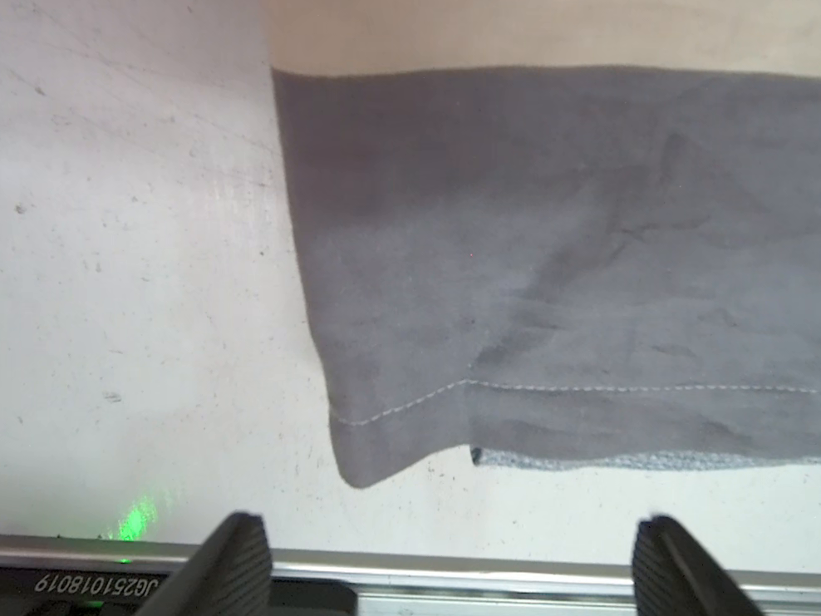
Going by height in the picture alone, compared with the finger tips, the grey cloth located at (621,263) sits higher.
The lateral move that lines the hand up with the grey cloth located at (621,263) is 4.0 cm to the right.
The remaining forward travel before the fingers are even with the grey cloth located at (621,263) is 4.8 cm.
